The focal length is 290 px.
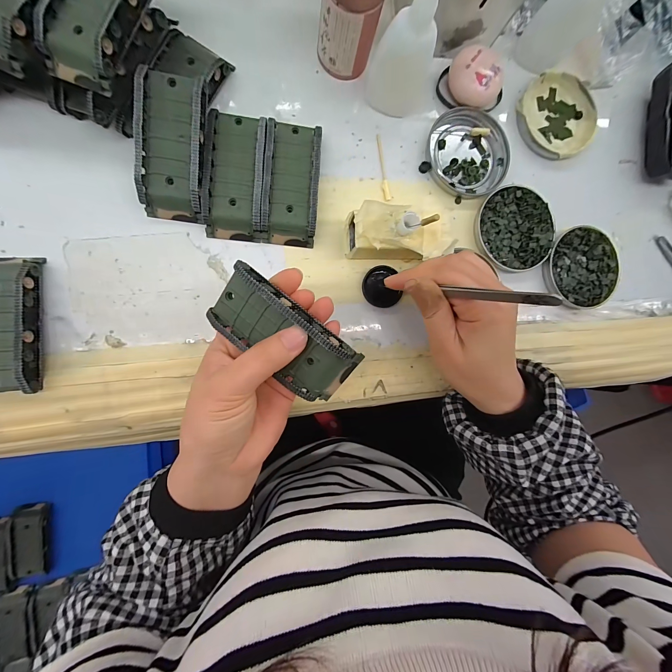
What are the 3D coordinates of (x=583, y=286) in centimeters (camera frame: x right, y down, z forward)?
(24.3, -4.9, 28.1)

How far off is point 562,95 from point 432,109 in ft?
0.467

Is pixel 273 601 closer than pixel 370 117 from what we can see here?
Yes

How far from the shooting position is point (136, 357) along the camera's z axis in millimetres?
223

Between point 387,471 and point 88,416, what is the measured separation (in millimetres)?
291

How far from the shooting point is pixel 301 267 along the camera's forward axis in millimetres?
245

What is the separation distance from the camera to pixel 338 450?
382 millimetres

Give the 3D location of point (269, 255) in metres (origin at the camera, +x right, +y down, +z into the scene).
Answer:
(-0.056, -0.068, 0.242)

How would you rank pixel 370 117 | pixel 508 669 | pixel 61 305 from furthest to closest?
1. pixel 370 117
2. pixel 61 305
3. pixel 508 669

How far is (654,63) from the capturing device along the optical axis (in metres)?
0.294

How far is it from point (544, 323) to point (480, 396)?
0.423 ft

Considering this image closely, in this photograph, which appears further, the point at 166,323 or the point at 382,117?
the point at 382,117

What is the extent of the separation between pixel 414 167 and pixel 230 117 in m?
0.161

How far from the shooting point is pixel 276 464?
39.1 cm

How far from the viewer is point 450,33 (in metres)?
0.251

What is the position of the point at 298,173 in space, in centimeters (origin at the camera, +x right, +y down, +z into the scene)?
(-3.0, -13.2, 23.3)

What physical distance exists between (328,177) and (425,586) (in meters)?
0.306

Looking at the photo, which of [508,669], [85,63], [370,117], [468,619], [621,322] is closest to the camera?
[508,669]

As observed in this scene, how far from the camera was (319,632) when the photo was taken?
0.494 ft

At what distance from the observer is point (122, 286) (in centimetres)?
22.4

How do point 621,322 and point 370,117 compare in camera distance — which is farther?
point 621,322

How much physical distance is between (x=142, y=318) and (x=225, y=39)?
0.239 m

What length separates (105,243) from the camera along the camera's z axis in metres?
0.223
